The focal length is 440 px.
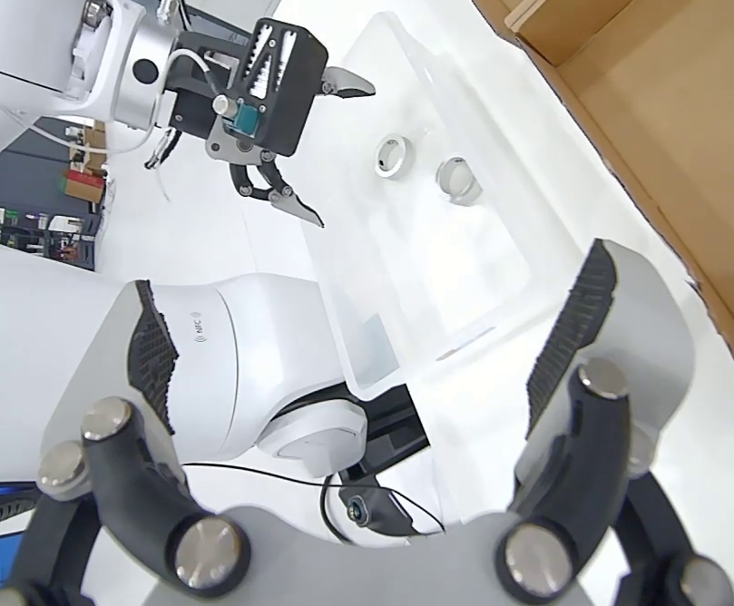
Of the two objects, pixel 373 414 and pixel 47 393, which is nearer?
pixel 47 393

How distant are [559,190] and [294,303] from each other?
0.340m

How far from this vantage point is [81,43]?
0.855 feet

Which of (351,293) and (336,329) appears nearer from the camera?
(336,329)

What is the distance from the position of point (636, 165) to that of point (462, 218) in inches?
6.29

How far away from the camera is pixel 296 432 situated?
56.0 centimetres

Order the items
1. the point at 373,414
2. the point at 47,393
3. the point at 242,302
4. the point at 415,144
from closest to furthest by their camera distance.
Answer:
1. the point at 47,393
2. the point at 415,144
3. the point at 242,302
4. the point at 373,414

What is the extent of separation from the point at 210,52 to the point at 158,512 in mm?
264

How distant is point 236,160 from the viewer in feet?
1.051

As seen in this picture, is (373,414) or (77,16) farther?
(373,414)

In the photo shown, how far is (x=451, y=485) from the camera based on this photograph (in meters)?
0.421

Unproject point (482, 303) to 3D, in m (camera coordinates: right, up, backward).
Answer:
(0.102, -0.001, -0.397)

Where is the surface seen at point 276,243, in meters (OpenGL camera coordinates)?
(-0.435, 0.270, -1.997)

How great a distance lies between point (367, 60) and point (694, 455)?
1.376 ft

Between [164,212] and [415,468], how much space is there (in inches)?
109.93

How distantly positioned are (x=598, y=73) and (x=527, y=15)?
0.076 m

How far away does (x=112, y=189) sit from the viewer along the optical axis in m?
4.271

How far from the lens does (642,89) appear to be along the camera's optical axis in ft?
0.950

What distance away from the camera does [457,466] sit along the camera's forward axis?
0.417 metres

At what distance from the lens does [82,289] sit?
1.422 ft

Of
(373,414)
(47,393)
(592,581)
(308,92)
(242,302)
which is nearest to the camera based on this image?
(308,92)

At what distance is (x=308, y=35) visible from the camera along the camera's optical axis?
217 mm

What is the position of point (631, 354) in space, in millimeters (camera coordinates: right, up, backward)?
(48, -10, -78)
